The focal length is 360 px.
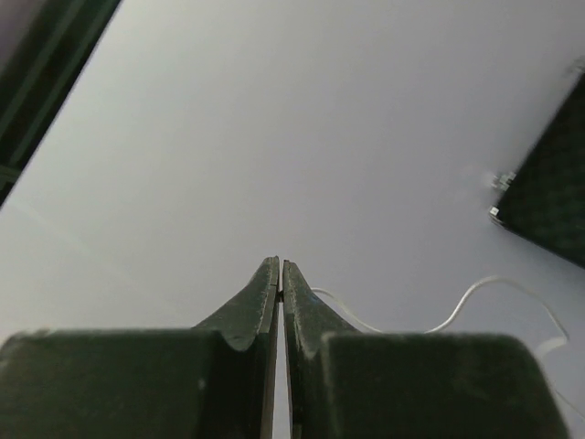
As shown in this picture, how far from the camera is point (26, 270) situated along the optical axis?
0.635 meters

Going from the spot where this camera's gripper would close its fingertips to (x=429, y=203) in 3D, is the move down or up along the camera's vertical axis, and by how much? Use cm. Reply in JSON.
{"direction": "up", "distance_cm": 4.8}

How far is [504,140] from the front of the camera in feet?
1.759

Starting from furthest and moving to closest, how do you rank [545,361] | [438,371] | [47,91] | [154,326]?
1. [47,91]
2. [154,326]
3. [545,361]
4. [438,371]

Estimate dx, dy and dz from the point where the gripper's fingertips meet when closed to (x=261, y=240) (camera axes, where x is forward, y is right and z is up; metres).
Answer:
(0.430, -0.036, -0.010)

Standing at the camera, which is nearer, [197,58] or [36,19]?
[197,58]

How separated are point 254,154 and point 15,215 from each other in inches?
18.13

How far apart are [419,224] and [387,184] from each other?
0.258ft

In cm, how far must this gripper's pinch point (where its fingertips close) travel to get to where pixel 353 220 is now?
42.8

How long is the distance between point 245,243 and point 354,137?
0.244 meters

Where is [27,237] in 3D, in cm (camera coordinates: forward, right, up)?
(64.1, -46.6, -2.6)

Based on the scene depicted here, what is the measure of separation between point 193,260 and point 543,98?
595 mm

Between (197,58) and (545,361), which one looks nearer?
(545,361)

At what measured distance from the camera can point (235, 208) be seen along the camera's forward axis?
1.934 ft

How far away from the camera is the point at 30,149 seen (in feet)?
6.112

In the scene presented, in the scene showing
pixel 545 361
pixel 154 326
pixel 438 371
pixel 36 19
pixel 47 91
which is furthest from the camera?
pixel 47 91

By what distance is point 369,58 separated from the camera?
1.892 ft

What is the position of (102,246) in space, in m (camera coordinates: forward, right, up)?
(0.616, -0.316, -0.041)

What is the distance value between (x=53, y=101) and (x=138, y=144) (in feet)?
5.297

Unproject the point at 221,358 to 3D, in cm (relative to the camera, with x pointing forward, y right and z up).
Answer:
(3.5, -0.6, -1.3)

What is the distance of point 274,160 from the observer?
0.587 metres

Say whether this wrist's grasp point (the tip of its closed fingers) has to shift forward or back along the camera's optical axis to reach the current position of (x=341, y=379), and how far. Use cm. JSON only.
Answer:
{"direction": "back", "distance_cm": 11.8}

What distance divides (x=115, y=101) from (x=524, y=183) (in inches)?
26.59

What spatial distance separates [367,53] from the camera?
57.7 cm

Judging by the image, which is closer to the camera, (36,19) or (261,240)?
(261,240)

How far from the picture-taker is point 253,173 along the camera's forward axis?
23.24 inches

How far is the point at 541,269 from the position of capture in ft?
1.677
